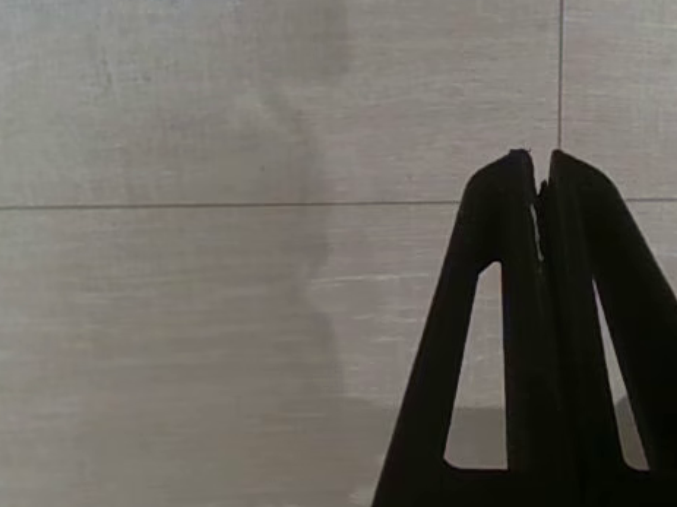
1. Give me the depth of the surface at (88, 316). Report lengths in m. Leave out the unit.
0.521
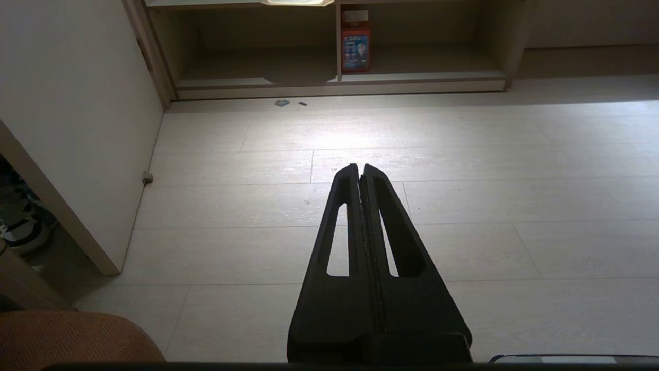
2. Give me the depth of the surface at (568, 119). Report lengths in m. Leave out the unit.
1.399
